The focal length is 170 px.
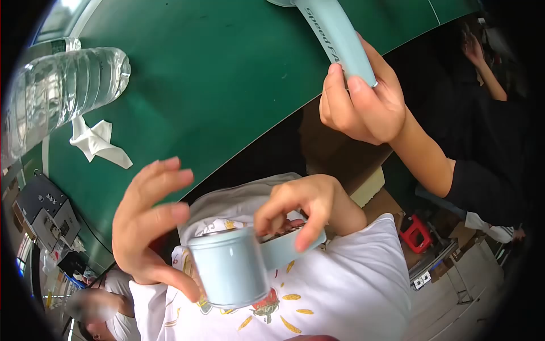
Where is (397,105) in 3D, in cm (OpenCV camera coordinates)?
(11.8, -5.5, 12.0)

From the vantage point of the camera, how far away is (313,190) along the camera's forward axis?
18.6cm

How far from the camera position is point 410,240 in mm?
1654

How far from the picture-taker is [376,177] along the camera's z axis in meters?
0.88

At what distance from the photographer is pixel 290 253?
152 millimetres

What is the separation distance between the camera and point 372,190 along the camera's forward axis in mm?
919

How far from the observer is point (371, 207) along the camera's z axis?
96.3cm

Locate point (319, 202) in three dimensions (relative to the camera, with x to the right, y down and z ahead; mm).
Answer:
(56, 41, 182)

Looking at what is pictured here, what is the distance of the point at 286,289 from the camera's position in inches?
6.49

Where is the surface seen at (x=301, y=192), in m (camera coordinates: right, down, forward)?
(0.034, 0.029, 0.179)

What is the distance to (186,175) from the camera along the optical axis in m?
0.12

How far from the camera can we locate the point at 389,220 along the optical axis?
10.37 inches
